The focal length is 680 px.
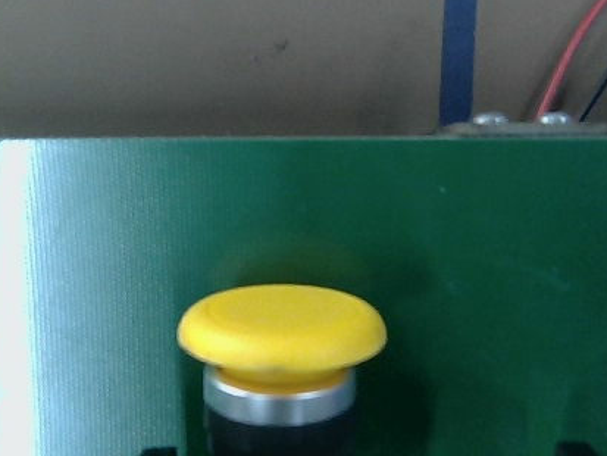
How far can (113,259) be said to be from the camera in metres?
0.153

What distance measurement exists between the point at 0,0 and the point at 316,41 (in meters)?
0.102

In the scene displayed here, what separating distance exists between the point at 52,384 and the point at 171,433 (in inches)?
1.15

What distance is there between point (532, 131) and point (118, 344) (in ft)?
0.340

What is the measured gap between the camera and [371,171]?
0.490ft

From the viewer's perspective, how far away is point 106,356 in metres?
0.155

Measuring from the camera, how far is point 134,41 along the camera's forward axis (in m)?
0.218

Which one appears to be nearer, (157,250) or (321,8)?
(157,250)

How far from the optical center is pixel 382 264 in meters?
0.151

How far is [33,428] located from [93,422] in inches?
0.55

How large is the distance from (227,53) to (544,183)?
0.113 m

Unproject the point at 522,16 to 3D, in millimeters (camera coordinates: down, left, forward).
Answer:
(-67, -69, 214)

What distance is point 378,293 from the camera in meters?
0.152

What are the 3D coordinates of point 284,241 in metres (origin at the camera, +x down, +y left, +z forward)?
(0.003, 0.004, 0.151)

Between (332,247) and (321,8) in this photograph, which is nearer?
(332,247)

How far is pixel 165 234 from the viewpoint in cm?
15.2

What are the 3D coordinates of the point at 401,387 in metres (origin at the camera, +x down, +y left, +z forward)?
(0.036, -0.022, 0.153)

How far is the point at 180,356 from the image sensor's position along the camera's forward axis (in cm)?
15.4

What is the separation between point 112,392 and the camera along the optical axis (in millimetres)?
156

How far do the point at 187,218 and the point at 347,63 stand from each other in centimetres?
9.1
